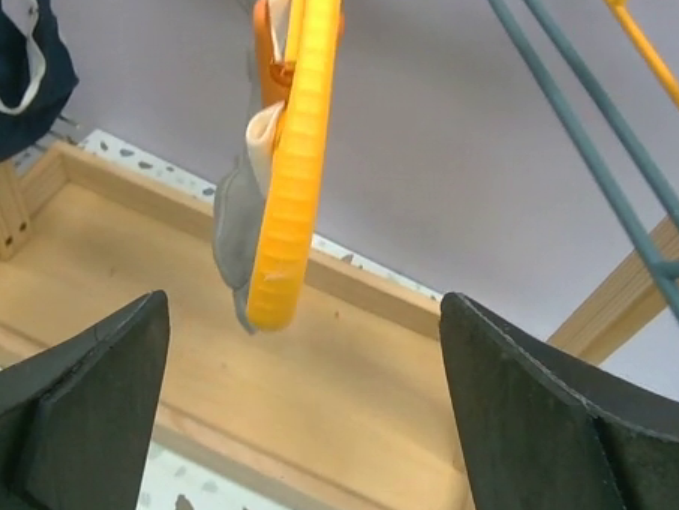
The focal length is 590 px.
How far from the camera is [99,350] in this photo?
100mm

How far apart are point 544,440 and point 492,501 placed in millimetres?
30

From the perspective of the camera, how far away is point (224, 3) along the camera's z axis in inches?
21.31

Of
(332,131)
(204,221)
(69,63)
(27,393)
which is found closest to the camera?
(27,393)

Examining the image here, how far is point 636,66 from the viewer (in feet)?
1.43

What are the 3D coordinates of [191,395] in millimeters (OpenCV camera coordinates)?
(-143, 135, 565)

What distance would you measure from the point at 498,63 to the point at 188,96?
34.4 cm

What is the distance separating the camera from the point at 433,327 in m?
0.64

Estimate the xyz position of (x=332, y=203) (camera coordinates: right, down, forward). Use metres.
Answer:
(-0.009, -0.059, 0.673)

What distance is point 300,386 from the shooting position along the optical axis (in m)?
0.59

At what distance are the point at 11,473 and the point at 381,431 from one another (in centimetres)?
54.0

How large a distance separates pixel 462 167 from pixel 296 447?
30.7 cm

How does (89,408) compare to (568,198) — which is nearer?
(89,408)

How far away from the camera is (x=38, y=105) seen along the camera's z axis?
1.498 feet

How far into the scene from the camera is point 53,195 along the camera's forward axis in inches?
26.07

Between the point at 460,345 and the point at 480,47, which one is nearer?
the point at 460,345

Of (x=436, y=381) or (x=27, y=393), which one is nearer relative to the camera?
(x=27, y=393)

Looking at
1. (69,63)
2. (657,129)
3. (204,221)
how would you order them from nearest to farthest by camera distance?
1. (657,129)
2. (69,63)
3. (204,221)

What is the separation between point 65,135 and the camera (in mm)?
741

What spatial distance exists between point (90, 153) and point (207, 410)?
0.32 meters

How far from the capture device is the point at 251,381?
585 millimetres

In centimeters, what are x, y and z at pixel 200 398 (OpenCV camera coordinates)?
(-13.5, 13.8, 56.5)

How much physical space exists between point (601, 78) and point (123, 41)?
482mm
